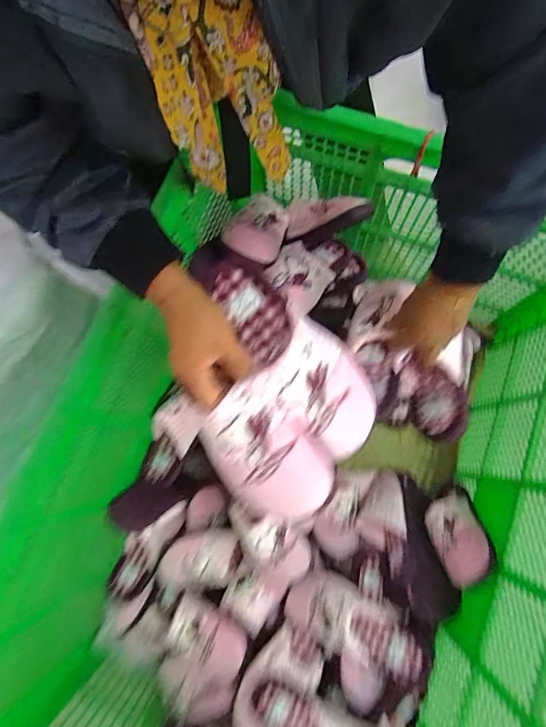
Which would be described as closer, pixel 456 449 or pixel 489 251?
pixel 489 251

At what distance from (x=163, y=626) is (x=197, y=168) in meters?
0.906

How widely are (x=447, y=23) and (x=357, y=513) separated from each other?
2.544 ft

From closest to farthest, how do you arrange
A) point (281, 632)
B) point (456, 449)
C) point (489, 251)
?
point (489, 251) → point (281, 632) → point (456, 449)

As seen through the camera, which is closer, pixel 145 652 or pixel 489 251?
pixel 489 251

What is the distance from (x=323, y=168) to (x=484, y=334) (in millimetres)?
570

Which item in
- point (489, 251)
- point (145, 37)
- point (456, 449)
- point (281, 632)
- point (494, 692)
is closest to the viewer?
point (145, 37)

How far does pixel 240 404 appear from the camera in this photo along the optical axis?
0.398 metres

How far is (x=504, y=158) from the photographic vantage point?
0.324 m

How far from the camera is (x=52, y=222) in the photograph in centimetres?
36.3

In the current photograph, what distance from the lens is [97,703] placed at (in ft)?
2.421

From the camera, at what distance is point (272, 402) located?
0.402m

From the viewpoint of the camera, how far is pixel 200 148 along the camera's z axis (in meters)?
0.325

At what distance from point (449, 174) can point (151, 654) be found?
3.330ft

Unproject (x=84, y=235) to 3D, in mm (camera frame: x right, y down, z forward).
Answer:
(-169, -114, 368)

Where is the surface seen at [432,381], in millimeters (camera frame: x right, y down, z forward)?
(234, 26, 604)

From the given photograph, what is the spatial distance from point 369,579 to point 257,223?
0.657 meters

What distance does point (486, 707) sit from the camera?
1.855ft

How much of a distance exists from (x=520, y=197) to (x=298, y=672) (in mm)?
742

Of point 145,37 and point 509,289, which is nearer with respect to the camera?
point 145,37

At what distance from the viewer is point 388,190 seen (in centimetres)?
65.5

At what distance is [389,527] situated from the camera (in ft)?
2.571

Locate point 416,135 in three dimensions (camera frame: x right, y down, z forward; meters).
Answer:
(0.190, -0.302, 0.545)
